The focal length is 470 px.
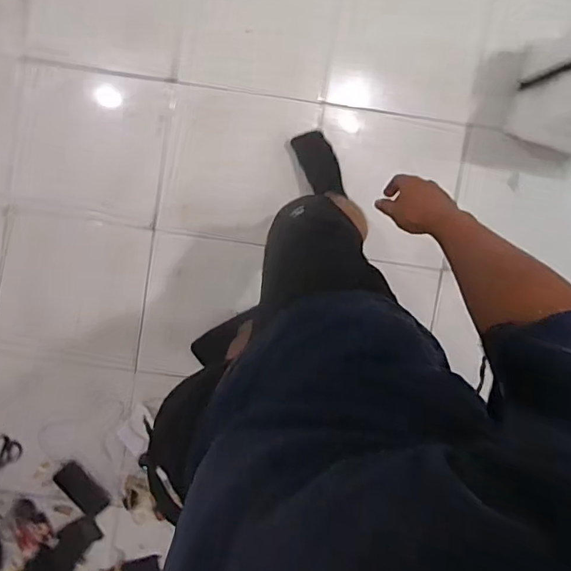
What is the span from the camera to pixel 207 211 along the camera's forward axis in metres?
1.273

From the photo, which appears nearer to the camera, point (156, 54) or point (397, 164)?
point (156, 54)

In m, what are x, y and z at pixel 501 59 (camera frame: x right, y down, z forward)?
(0.564, -0.599, 1.230)

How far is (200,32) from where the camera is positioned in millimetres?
1123

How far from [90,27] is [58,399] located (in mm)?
1021

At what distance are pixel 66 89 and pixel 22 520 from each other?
1.181 meters

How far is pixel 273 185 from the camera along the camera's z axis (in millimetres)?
1280

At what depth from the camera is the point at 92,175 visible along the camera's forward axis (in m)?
1.196

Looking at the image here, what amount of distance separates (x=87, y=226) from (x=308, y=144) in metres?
0.637

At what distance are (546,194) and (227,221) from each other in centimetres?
86.5

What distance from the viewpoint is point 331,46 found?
1.180m

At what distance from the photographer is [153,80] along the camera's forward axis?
1.138 meters

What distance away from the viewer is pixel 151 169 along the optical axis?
1.197 metres

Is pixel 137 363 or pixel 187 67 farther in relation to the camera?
pixel 137 363

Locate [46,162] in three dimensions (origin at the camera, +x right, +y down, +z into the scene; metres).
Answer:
(-0.648, -0.329, 1.172)

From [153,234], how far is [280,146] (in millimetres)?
422

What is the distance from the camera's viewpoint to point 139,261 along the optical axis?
4.132ft

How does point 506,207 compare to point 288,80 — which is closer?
point 288,80

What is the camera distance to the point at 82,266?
124.8 cm

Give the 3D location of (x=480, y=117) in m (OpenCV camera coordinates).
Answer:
(0.525, -0.463, 1.295)

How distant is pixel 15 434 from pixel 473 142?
147.6cm
